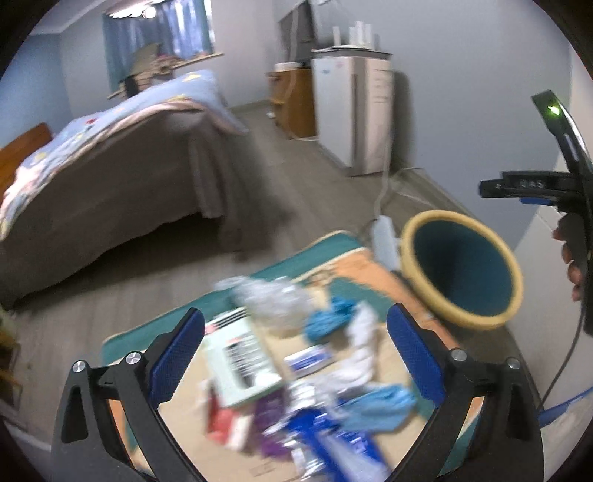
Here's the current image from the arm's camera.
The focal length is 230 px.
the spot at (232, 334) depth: 10.5 inches
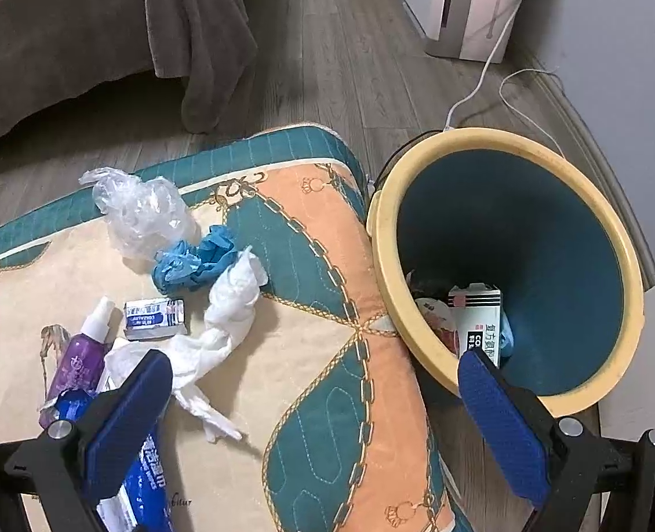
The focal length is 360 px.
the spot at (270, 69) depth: 30.7 inches
